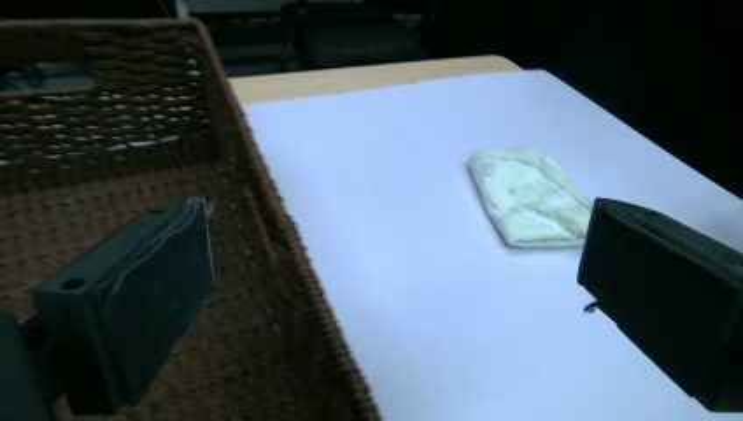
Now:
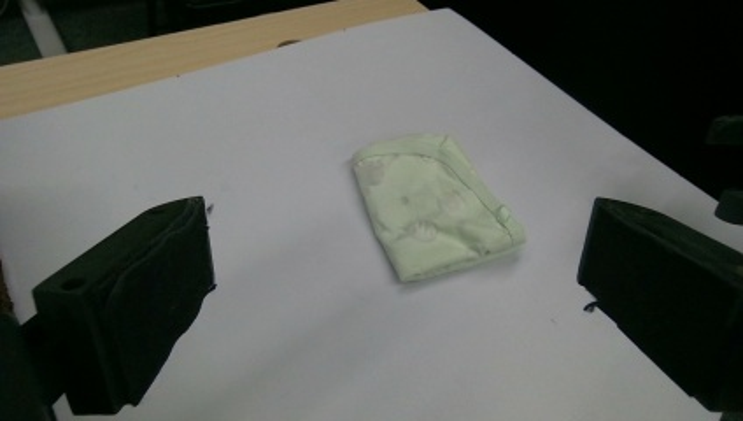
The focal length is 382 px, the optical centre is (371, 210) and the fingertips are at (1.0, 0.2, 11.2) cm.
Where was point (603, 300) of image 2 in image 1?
[678, 134]
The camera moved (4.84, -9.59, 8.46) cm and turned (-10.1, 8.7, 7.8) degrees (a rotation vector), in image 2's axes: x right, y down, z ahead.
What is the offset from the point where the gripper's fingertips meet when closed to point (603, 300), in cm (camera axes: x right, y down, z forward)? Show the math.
Match in image 1: (678, 134)
Lens distortion: small
Without the rotation = (678, 134) rotated by (10.1, -8.7, -7.8) degrees = (590, 36)
Disparity in y = 36 - 300 = -264 px
Pixels from centre = 36 - 210 = -174 px
Depth = (focal length * move down - pixels from centre * move ahead) / disparity = (382 * (-9.59) - (-174) * 8.46) / (-264) = (-3663.38 - (-1472.04)) / (-264) = -2191.34 / (-264) = 8.3 cm
Right of the camera = (x - centre x) * depth / focal length = (603 - 371) * 8.3 / 382 = 5.0 cm
Down from the camera = (y - centre y) * depth / focal length = (300 - 210) * 8.3 / 382 = 2.0 cm
From the fingertips = (right, down, depth) - fingertips = (5.0, 2.0, 8.3) - (1.0, 0.2, 11.2) = (4.0, 1.8, -2.9) cm
Would closing now pinch that exact spot? maybe
